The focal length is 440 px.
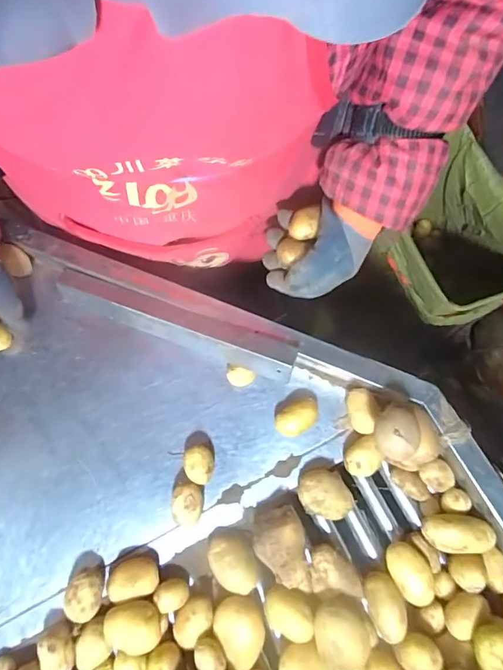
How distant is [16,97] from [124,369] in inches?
14.74

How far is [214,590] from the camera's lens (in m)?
0.501

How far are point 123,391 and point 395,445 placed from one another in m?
0.310

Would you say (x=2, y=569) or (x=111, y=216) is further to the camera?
(x=2, y=569)

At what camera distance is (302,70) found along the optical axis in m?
0.226

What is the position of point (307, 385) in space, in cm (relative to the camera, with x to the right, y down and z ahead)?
(6.5, 5.5, 55.2)

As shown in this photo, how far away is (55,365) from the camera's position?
1.786 feet

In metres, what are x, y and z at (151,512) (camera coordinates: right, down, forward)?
(-0.114, 0.193, 0.516)

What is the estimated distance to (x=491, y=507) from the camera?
19.03 inches

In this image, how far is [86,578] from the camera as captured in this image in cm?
47.1

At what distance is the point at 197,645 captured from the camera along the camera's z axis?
1.515 feet

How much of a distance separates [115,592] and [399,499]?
317mm

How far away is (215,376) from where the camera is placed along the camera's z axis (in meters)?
0.554

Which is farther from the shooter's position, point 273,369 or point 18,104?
point 273,369

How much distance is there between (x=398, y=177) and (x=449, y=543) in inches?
14.33

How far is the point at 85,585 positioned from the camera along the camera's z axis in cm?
46.8

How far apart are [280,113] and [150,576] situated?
1.483 feet

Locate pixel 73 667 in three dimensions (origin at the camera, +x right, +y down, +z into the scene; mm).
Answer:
(-178, 321, 468)

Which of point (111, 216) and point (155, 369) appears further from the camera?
point (155, 369)

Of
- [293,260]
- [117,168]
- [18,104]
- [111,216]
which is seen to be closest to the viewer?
[18,104]

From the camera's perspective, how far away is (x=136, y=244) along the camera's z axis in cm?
48.3

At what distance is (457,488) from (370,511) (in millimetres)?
96

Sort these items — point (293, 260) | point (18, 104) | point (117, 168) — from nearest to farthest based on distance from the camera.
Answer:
point (18, 104), point (117, 168), point (293, 260)
